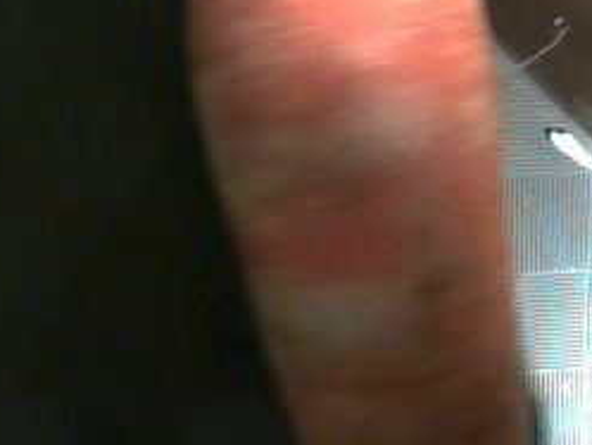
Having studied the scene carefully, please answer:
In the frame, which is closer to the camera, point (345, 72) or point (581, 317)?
point (345, 72)

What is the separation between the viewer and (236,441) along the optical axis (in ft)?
0.319

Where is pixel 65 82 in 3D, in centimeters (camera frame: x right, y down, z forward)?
(-2.5, -1.6, 8.8)

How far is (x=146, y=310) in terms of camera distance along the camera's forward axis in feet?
0.306

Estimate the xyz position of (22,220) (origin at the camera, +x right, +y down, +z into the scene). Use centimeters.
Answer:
(-3.1, 0.0, 9.1)

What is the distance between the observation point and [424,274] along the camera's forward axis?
0.073m

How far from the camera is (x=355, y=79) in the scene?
0.220ft

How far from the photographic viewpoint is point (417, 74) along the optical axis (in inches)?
2.69

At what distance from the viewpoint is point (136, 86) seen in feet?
0.289

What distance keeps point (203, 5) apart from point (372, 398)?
0.041 meters

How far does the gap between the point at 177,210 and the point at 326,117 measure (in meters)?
0.029

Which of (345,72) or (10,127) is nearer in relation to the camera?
(345,72)

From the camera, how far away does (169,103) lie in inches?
3.49

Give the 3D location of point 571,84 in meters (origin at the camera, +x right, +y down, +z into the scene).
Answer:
(0.032, -0.016, 0.087)

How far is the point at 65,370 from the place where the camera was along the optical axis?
95 mm

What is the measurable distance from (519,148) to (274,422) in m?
0.045

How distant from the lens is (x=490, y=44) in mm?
87
